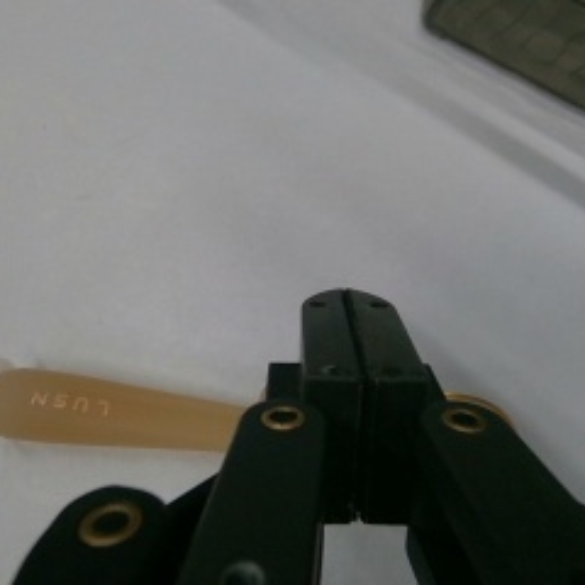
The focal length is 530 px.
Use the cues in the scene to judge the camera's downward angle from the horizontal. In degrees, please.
63
